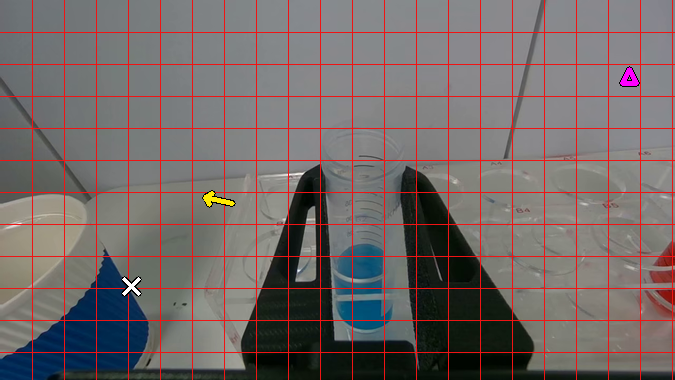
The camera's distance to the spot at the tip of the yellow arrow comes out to 327 mm.
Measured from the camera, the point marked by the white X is 258 mm away.
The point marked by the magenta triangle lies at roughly 256 mm from the camera.
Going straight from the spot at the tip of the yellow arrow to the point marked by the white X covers 100 mm.
